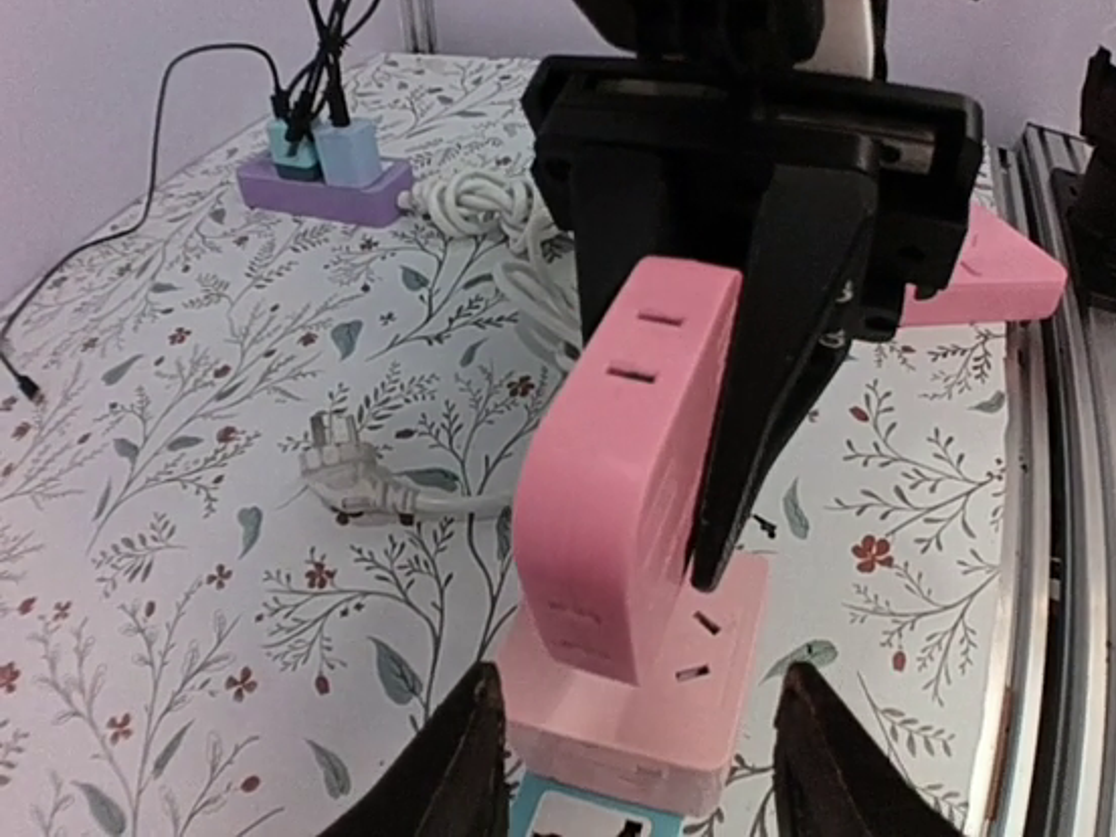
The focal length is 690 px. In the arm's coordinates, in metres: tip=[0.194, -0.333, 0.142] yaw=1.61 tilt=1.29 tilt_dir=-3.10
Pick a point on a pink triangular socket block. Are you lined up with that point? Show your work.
Pink triangular socket block: pixel (1007, 280)
Going straight down, the gripper lands at: (641, 789)
Offset right in the image ≈ 0.212 m
Offset up in the image ≈ 0.262 m
Image right, in the arm's axes = (cos(yaw), sin(yaw)) = (cos(1.61), sin(1.61)) = (-0.039, 0.999)
Image up, in the arm's axes = (-sin(yaw), cos(yaw)) = (-0.999, -0.039)
Move = offset right × image right + offset up × image up = 0.212 × (-0.039, 0.999) + 0.262 × (-0.999, -0.039) = (-0.270, 0.202) m
New position = tip + move = (0.194, -0.333) + (-0.270, 0.202) = (-0.076, -0.131) m
Distance to move = √((-0.270)² + 0.202²) = 0.337 m
Lined up (within 0.02 m)? 0.337 ≥ 0.02, so no
